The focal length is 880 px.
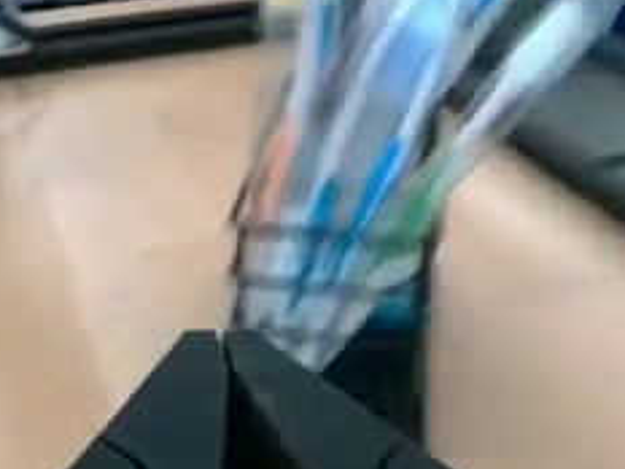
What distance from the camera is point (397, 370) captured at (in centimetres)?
35.5

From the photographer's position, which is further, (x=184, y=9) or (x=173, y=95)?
(x=184, y=9)

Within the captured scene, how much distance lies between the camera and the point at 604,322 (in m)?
0.45

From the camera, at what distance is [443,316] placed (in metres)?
0.44

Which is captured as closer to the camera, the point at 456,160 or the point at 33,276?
the point at 456,160

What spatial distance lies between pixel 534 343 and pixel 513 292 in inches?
1.63

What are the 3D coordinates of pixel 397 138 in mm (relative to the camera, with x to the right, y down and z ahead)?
(27, -33, 310)

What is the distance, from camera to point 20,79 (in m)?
0.71

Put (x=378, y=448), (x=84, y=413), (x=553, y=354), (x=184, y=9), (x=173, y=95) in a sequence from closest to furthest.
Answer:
(x=378, y=448) → (x=84, y=413) → (x=553, y=354) → (x=173, y=95) → (x=184, y=9)

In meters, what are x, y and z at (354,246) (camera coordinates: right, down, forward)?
(0.013, 0.004, 0.318)

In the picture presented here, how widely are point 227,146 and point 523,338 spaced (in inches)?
9.96

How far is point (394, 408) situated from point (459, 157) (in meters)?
0.11

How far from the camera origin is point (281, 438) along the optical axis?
0.253 ft

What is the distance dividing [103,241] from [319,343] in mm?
203

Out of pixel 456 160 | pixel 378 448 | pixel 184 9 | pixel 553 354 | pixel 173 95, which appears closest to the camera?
pixel 378 448

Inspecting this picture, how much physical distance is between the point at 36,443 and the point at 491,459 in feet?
0.60

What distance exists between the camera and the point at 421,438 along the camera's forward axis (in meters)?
0.37

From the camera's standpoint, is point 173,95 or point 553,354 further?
point 173,95

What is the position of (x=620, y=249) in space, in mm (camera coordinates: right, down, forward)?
(159, 8, 505)

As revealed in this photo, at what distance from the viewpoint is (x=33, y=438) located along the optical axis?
0.35 m

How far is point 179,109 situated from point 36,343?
290 mm

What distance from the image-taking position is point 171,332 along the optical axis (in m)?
0.42

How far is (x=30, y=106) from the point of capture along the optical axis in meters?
0.66
